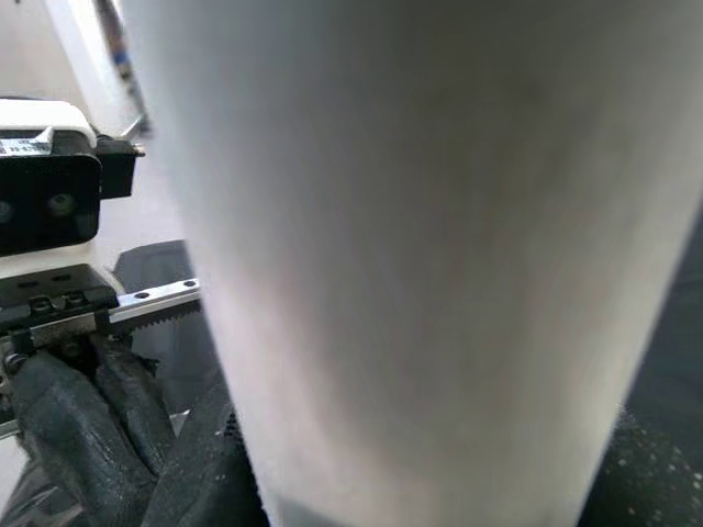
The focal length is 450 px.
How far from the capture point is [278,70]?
3.9 cm

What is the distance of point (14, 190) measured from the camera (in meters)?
0.138

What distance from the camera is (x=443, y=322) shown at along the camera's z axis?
4.7 cm

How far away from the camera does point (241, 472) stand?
62 mm

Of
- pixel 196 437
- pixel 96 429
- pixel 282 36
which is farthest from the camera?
pixel 96 429

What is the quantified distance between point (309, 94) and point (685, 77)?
0.035 m

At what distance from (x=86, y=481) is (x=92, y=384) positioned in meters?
0.032

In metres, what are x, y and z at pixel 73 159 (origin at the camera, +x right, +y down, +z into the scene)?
(-0.091, -0.033, 0.145)

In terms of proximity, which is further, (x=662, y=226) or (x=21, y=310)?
(x=21, y=310)

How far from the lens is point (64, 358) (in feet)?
0.509

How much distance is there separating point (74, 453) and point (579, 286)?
139 millimetres

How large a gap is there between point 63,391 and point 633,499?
0.484 feet

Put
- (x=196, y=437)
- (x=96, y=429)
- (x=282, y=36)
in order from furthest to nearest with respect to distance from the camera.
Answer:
(x=96, y=429), (x=196, y=437), (x=282, y=36)

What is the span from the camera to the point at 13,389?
143 millimetres

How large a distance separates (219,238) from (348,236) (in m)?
0.015

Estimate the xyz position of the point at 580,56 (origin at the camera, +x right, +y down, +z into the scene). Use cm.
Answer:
(2.0, -1.8, 3.8)

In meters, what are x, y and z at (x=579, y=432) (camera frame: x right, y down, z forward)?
(0.031, 0.023, 0.060)

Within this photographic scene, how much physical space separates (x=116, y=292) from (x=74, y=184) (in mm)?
46

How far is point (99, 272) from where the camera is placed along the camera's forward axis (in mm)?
178

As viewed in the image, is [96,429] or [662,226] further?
[96,429]

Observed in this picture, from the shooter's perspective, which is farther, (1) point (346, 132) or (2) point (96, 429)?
(2) point (96, 429)

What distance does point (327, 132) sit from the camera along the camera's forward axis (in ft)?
0.132

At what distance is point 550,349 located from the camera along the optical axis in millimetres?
51
